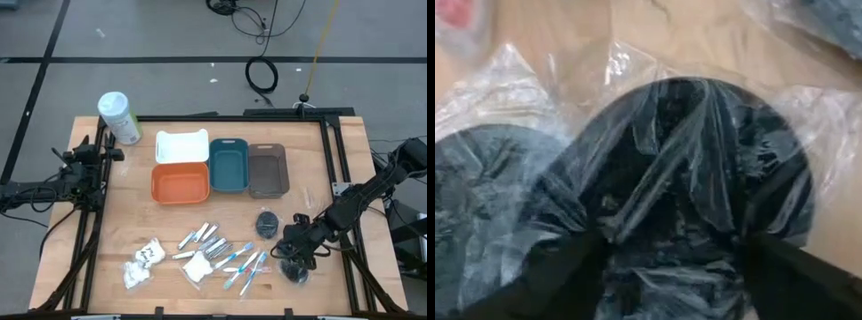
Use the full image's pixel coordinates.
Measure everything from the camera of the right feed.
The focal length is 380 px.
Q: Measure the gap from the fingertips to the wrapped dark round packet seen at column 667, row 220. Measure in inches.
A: 0.3 inches
